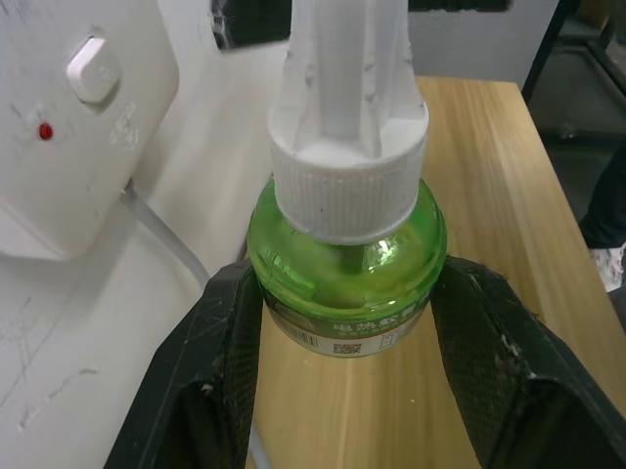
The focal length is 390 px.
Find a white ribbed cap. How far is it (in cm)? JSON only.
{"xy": [348, 117], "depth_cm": 5.5}
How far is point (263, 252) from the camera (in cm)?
7.8
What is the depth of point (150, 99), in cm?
13.3
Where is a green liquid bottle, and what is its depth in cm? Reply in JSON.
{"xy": [346, 302], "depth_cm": 7.2}
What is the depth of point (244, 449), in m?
0.070
